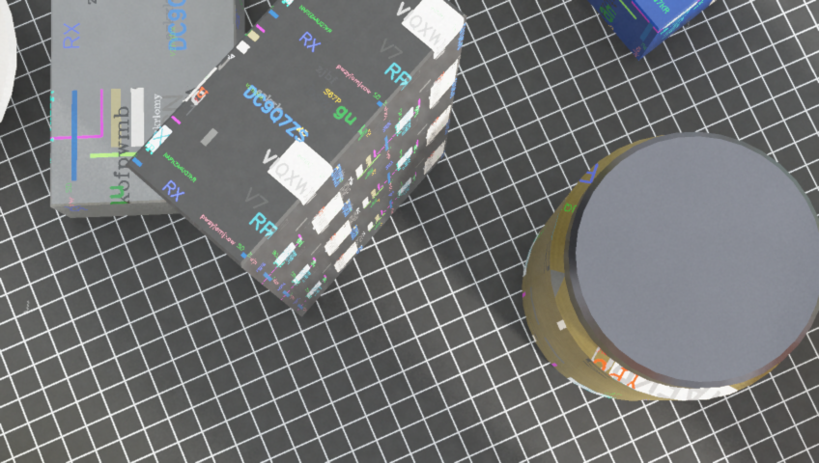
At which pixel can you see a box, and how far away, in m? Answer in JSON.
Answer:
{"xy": [310, 135], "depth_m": 0.296}

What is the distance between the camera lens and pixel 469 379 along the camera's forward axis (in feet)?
1.511

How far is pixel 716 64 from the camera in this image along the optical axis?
1.576 ft

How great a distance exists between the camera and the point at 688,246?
1.156 ft

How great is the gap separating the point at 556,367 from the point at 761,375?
100mm

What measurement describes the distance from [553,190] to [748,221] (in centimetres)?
12.8

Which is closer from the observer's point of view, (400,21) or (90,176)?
(400,21)

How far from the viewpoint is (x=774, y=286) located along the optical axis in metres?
0.351

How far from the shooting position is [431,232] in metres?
0.469

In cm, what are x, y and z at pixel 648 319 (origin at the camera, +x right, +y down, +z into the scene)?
(7.3, 2.7, 34.9)

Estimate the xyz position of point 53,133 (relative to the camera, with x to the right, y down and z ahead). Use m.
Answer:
(-0.138, -0.038, 0.445)

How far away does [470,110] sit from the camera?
0.477 m

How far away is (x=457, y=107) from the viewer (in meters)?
0.477

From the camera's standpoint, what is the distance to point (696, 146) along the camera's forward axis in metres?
0.357

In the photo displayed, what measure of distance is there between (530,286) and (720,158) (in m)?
0.099

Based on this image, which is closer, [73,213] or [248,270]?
[248,270]

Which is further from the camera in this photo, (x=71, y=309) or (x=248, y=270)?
(x=71, y=309)

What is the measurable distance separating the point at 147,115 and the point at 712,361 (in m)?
0.234
